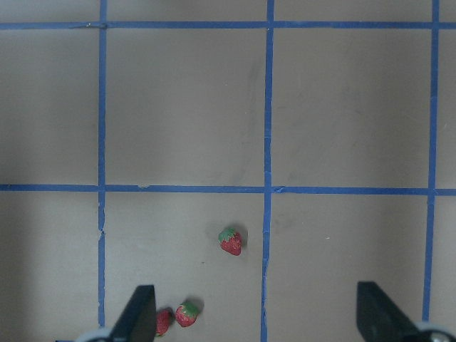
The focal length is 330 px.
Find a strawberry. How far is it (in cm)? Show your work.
Position in the image: (230, 239)
Endpoints: (230, 228), (230, 252)
Apparent size = 252 - 228 = 24 px
Physical size ≈ 3.3 cm
Distance = focal length · physical size / apparent size = 330 · 3.3 / 24 = 45.4 cm
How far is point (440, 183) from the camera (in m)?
0.472
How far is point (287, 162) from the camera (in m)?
0.476
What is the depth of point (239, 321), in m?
0.489
